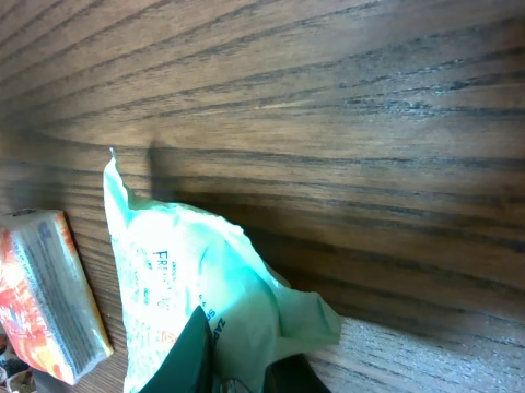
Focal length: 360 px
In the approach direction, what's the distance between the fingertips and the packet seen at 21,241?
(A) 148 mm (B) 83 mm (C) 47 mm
C

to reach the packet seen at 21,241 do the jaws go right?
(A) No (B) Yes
A

